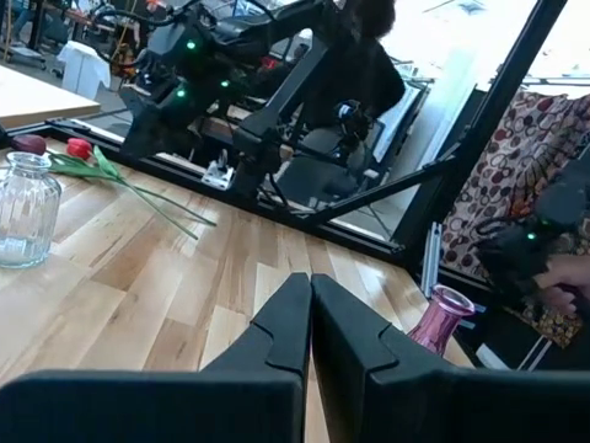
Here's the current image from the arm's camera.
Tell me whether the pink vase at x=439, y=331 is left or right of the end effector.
right
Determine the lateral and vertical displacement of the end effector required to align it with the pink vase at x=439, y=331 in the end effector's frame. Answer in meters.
0.099 m to the right; 0.104 m down
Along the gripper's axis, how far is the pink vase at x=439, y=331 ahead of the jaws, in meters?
0.130 m
